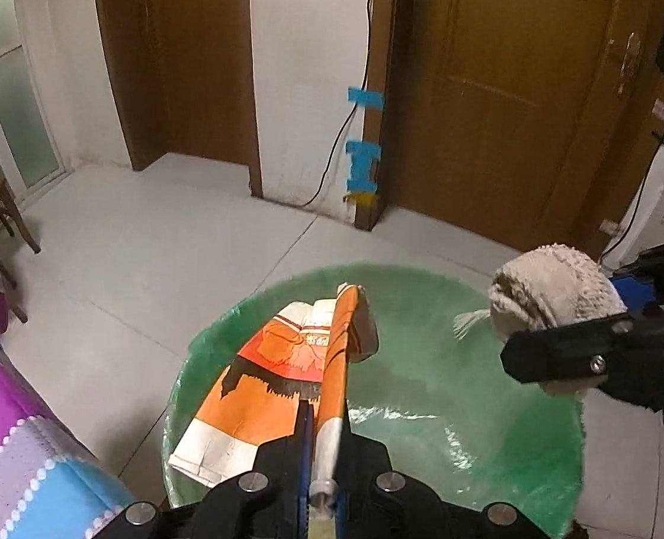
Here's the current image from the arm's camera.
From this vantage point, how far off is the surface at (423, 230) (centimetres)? Approximately 135.4 cm.
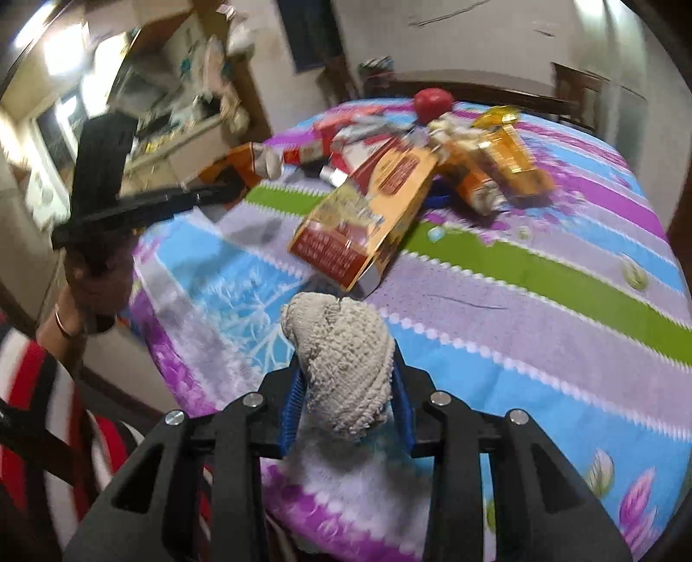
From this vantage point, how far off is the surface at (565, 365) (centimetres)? Approximately 11.1 cm.
